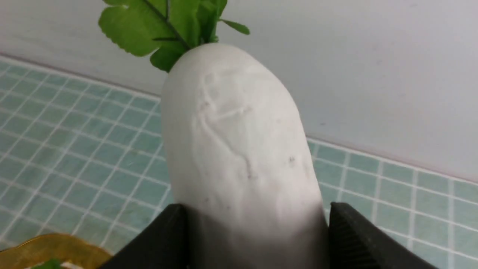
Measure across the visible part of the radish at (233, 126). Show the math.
Real size ≈ 4.5 cm
Endpoints: (166, 152), (295, 104)
Size in pixels = sqrt((295 - 166)^2 + (152 - 104)^2) = 138 px
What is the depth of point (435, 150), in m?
0.479
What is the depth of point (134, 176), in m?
0.520
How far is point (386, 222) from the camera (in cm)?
45.3
